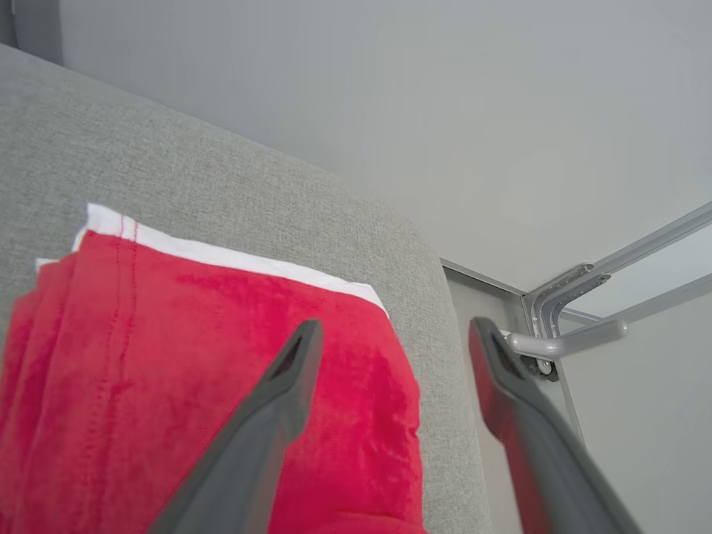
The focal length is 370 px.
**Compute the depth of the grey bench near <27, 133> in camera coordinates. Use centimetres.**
17.6cm.

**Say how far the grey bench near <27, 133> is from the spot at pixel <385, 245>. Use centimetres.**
20.3cm.

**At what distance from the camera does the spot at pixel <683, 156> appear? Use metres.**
0.506m.

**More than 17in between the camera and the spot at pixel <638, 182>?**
Yes.

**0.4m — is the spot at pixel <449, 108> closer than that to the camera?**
No.

